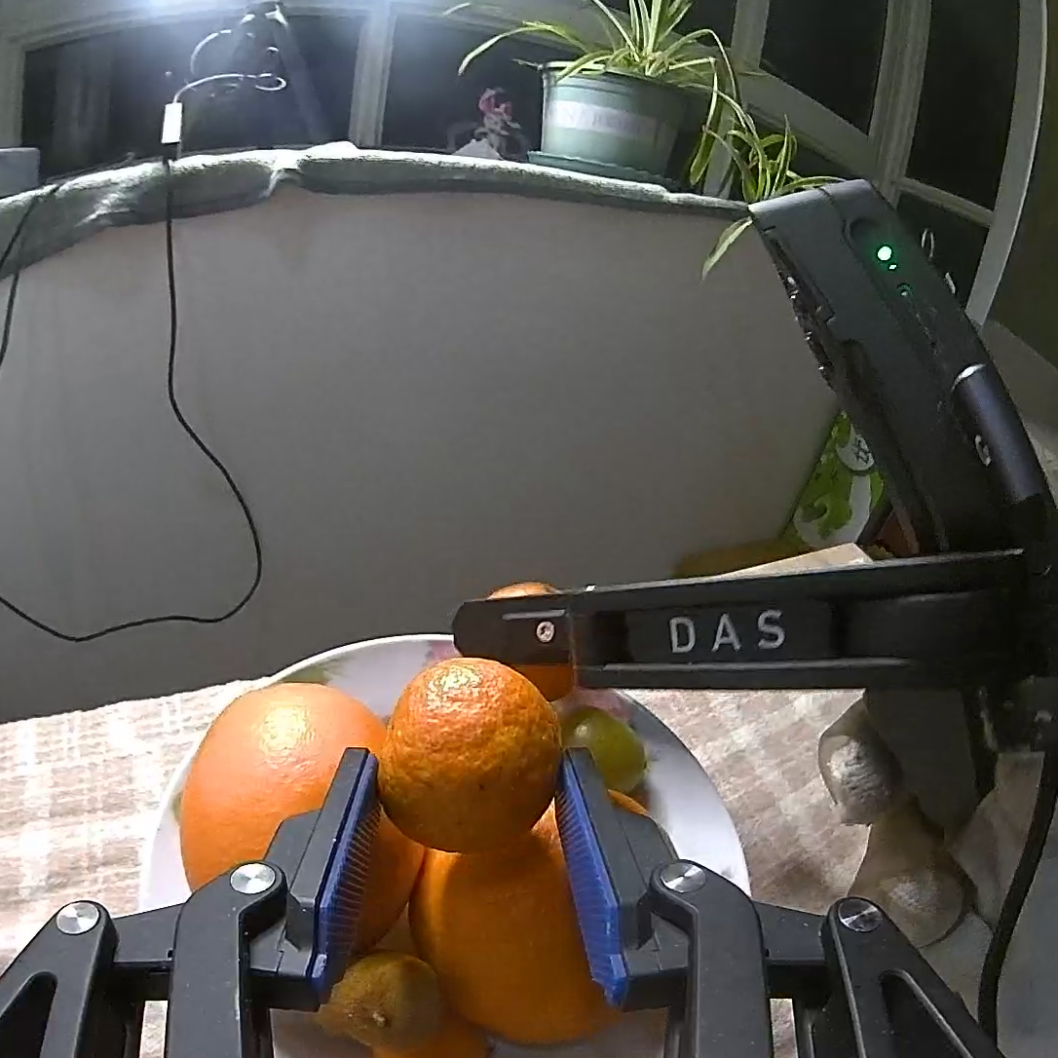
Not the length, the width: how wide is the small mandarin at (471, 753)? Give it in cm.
Roughly 3.3 centimetres.
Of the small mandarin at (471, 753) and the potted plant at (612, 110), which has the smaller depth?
the small mandarin
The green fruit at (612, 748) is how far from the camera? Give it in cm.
Looks like 17.7 centimetres.
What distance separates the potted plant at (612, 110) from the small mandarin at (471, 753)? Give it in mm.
~558 millimetres
